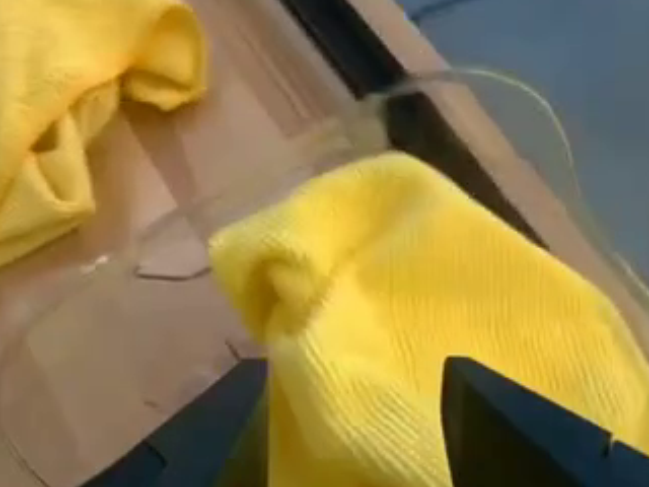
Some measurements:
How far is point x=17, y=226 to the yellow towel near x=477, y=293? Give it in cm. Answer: 18.7 cm.
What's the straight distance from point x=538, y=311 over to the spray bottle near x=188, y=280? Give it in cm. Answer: I can't spot any spray bottle.
